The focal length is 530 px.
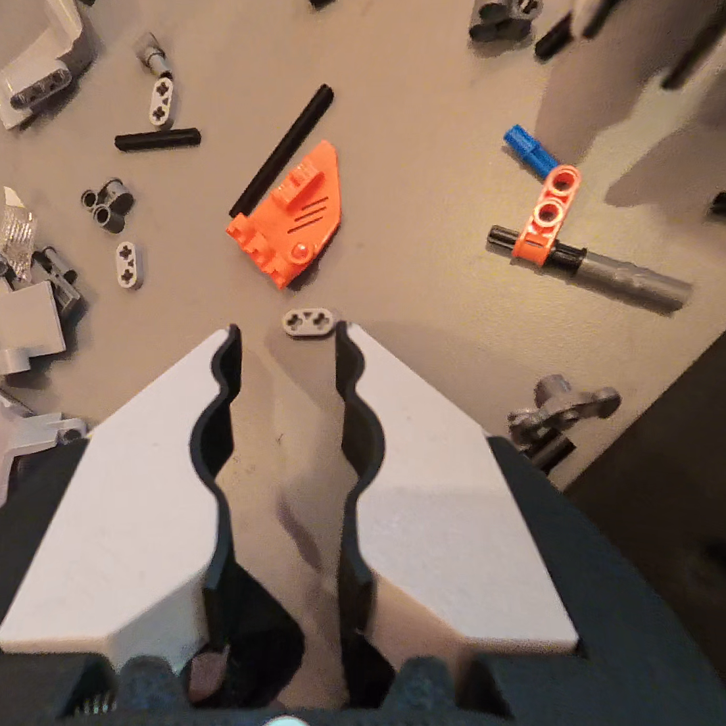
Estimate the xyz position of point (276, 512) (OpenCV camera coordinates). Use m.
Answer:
(-0.027, 0.045, 0.155)

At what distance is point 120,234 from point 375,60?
9.7cm

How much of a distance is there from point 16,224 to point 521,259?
166 mm

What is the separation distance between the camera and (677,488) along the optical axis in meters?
0.121

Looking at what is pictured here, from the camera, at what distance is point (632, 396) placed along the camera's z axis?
140mm

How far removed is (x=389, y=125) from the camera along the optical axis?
158 millimetres

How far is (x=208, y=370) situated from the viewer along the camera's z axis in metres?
0.108

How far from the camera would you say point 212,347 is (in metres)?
0.117

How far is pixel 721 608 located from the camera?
0.379ft

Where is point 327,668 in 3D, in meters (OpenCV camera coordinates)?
(-0.011, 0.088, 0.148)

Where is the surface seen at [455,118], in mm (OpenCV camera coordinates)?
(23, -67, 154)

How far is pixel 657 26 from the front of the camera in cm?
14.7

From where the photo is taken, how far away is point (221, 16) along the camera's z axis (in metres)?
0.171

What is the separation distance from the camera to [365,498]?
0.081 m
